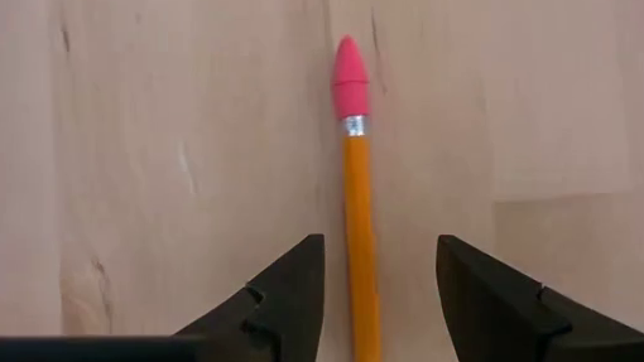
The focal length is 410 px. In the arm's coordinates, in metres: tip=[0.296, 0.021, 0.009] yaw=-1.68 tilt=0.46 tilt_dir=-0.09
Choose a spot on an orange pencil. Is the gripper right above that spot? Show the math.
Orange pencil: pixel (359, 254)
Going straight down, the gripper lands at: (382, 246)
Error right in the picture ≈ -0.007 m
Error up in the picture ≈ -0.002 m
Picture right, in the arm's axes = (cos(yaw), sin(yaw)) = (cos(-1.68), sin(-1.68)) = (-0.109, -0.994)
Picture up, in the arm's axes = (-sin(yaw), cos(yaw)) = (0.994, -0.109)
Move = error right · picture right + error up · picture up = -0.007 · (-0.109, -0.994) + (-0.002) · (0.994, -0.109) = (-0.001, 0.007) m
Target = tip + move = (0.296, 0.021) + (-0.001, 0.007) = (0.295, 0.028) m
Length of the move = √((-0.001)² + 0.007²) = 0.007 m
Lined up (within 0.02 m)? 0.007 < 0.02, so yes
